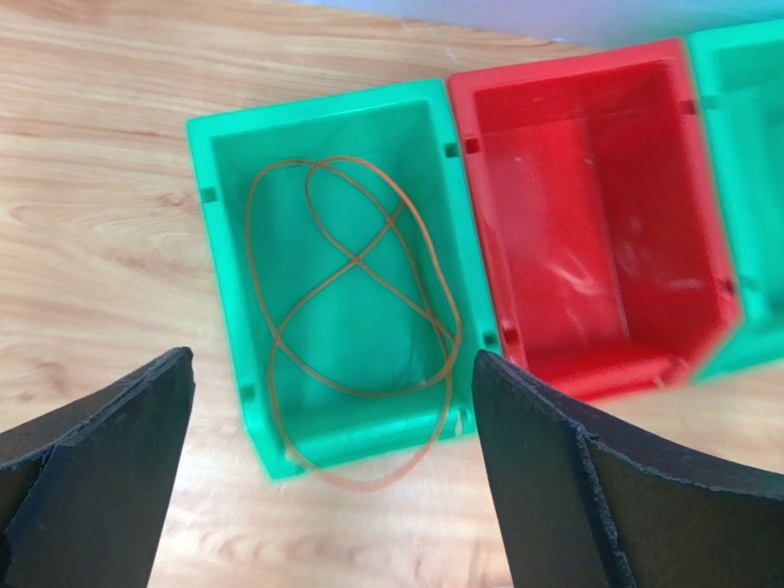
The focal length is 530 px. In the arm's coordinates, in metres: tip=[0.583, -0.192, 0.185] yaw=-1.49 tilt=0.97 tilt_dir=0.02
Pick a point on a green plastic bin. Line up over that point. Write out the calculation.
Green plastic bin: at (358, 336)
Going straight down, the gripper lands at: (309, 355)
Offset right in the image: about 0.029 m
Offset up in the image: about 0.012 m
Image right, in the arm's axes = (cos(yaw), sin(yaw)) = (cos(-1.49), sin(-1.49)) = (0.081, -0.997)
Image up, in the arm's axes = (-sin(yaw), cos(yaw)) = (0.997, 0.081)
Move = offset right * image right + offset up * image up = 0.029 * (0.081, -0.997) + 0.012 * (0.997, 0.081) = (0.014, -0.028) m
Goal = tip + move = (0.583, -0.192) + (0.014, -0.028) = (0.597, -0.220) m
Length of the move = sqrt(0.014^2 + (-0.028)^2) = 0.031 m
Lined up before the move (within 0.02 m)? 0.031 >= 0.02, so no
